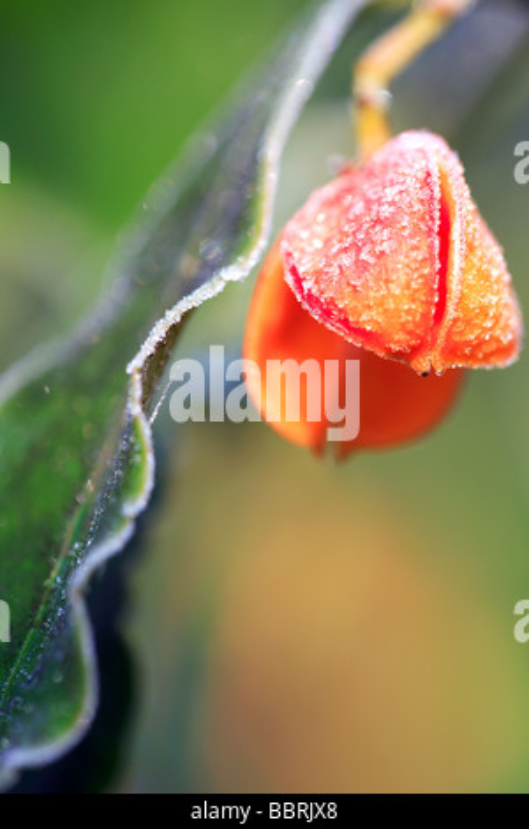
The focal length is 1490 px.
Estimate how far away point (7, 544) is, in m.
0.075
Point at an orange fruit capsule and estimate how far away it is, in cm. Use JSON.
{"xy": [385, 291], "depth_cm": 6.6}
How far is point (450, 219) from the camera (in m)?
0.066
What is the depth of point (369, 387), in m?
0.072
